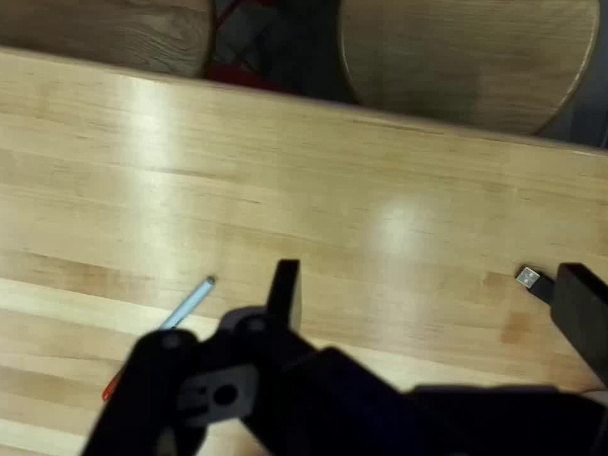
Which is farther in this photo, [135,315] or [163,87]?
[135,315]

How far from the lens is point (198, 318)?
14.66 inches

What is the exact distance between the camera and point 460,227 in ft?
1.054

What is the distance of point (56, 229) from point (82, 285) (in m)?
0.048

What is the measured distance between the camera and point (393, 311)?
13.56 inches

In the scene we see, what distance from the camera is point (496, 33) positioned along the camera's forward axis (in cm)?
55.4

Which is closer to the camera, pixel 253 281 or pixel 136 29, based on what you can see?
pixel 253 281

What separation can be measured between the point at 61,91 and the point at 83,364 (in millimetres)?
217

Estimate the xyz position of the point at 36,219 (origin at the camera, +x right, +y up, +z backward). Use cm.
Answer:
(-20.4, 0.7, -37.6)

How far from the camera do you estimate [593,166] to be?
0.975 feet

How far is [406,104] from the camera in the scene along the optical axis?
0.589 metres

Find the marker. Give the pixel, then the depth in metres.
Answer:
(189,304), 0.363 metres

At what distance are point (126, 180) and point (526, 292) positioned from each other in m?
0.304

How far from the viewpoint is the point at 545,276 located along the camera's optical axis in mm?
315

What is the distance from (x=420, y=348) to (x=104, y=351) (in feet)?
0.837

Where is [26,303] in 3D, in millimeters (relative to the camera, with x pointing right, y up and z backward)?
(-222, -61, -395)

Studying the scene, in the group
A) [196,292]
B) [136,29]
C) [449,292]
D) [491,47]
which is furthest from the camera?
[136,29]

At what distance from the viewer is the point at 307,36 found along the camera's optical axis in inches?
45.11
